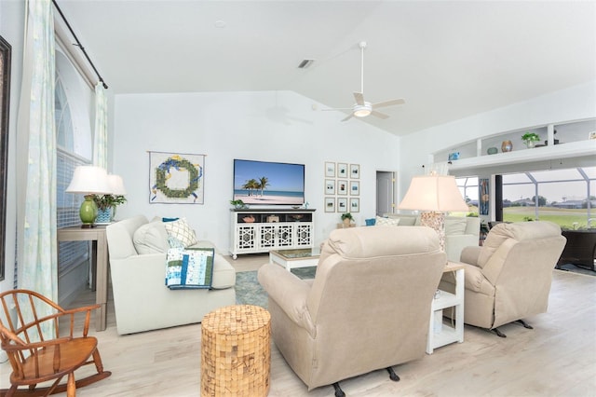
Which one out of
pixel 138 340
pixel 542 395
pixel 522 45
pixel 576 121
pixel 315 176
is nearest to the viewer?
pixel 542 395

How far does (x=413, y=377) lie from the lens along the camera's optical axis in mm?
1787

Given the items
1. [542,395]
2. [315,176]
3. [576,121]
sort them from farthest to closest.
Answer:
1. [315,176]
2. [576,121]
3. [542,395]

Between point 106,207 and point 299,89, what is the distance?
4480mm

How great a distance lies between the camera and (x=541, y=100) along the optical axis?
15.9 ft

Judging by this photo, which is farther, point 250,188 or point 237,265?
point 250,188

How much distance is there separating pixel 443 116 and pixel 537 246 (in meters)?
4.73

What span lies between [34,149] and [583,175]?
10.1m

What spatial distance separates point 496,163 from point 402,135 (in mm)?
2540

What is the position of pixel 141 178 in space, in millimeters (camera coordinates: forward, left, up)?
(5105, 2801, 357)

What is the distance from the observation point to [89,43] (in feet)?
10.7

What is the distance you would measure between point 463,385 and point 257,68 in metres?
4.76

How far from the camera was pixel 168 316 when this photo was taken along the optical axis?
2.43m

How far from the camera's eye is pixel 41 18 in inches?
80.2

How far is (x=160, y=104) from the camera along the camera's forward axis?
5.24 metres

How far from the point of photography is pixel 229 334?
1.43 meters

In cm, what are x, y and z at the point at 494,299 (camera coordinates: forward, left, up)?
(226, -156, -80)

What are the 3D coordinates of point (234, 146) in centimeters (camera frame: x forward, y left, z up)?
(584, 130, 105)

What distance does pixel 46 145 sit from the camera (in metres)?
2.03

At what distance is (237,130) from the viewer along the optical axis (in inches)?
231

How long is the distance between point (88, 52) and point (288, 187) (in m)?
3.96

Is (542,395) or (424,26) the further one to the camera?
(424,26)

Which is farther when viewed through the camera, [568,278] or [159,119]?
[159,119]
